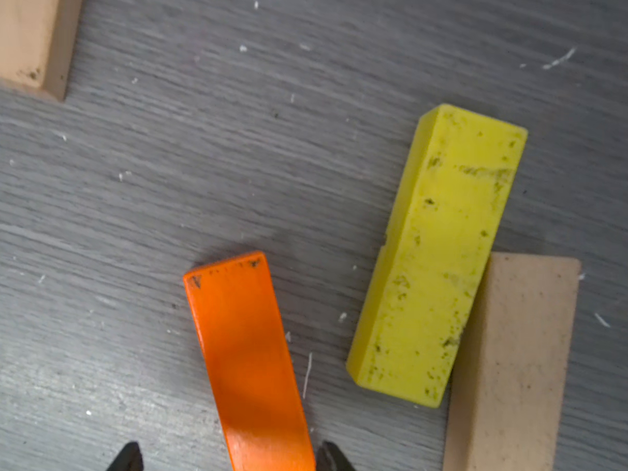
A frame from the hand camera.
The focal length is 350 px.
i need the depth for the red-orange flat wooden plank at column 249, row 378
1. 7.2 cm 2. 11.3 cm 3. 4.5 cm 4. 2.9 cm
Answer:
2. 11.3 cm
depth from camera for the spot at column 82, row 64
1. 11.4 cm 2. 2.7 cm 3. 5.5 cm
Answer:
1. 11.4 cm
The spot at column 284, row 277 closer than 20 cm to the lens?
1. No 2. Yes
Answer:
2. Yes
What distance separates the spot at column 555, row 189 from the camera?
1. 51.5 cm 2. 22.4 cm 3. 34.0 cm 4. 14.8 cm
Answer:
4. 14.8 cm
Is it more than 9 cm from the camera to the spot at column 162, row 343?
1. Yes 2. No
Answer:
1. Yes
